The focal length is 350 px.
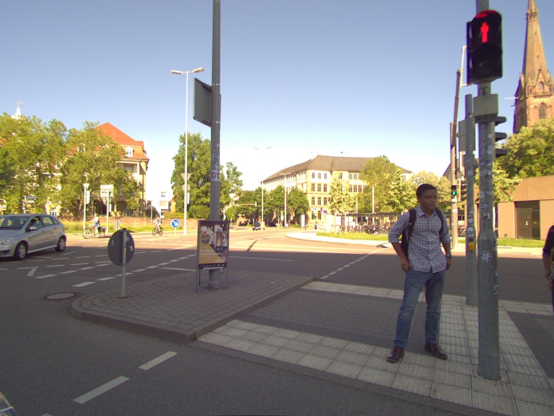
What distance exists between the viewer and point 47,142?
192 ft

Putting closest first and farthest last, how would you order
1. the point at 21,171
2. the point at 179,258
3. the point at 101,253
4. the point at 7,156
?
the point at 179,258 → the point at 101,253 → the point at 7,156 → the point at 21,171

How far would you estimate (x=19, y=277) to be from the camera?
8.19 meters

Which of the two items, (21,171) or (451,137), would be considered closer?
(451,137)

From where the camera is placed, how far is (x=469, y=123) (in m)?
6.11

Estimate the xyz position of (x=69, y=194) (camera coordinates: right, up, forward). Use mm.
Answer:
(-35138, 2195, 56049)

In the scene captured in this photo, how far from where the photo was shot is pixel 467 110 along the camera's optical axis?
20.3ft

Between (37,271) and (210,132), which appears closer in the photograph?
(210,132)

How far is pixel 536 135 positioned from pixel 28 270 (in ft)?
260

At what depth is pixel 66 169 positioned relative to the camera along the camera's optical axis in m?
60.0

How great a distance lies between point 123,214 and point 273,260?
7108cm

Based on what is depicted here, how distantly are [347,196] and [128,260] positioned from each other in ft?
80.9

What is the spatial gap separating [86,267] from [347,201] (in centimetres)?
2634

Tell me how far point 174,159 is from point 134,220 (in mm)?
19649

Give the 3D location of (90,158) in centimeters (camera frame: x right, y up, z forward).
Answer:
(-3204, 818, 5702)

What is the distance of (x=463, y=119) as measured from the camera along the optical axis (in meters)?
6.39

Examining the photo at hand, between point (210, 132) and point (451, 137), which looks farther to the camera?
point (451, 137)

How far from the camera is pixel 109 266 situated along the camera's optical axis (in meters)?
10.3

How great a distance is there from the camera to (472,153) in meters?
6.04

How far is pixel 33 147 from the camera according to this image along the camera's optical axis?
5270 centimetres

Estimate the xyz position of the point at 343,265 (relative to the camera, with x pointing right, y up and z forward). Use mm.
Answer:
(2014, -1691, 10718)

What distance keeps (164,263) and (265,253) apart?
4.14 m

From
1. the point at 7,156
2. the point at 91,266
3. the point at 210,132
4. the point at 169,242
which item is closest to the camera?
the point at 210,132
